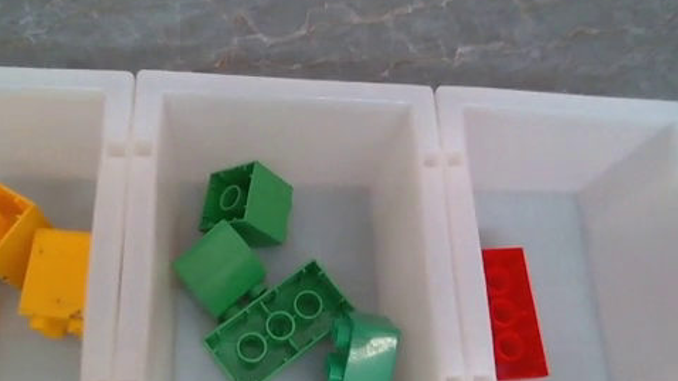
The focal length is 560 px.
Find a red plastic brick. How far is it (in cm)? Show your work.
Position in the image: (519, 351)
Edge pixels: (507, 248), (523, 379)
Apparent span = sqrt((523 - 507)**2 + (379 - 248)**2) = 132 px
Actual span ~ 6.3 cm
Distance from the camera = focal length * actual span / apparent span = 560 * 6.3 / 132 = 26.7 cm
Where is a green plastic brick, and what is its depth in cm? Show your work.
Position in the image: (292, 316)
Edge pixels: (222, 369), (334, 284)
Apparent span = sqrt((334 - 222)**2 + (369 - 284)**2) = 141 px
Actual span ~ 6.2 cm
Distance from the camera = focal length * actual span / apparent span = 560 * 6.2 / 141 = 24.6 cm
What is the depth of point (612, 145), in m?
0.264
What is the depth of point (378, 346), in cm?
22.2
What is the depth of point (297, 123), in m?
0.237
